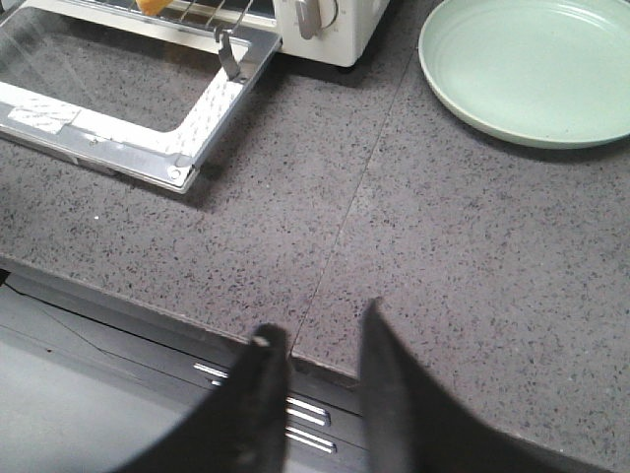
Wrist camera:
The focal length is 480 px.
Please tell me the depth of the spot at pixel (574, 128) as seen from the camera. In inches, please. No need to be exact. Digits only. 15
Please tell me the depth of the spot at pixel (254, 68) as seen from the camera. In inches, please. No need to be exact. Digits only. 15
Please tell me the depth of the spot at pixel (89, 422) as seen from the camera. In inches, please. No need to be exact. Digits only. 44
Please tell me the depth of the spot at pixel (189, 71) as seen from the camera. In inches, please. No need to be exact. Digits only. 17
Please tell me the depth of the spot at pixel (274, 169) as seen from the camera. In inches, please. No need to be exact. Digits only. 15
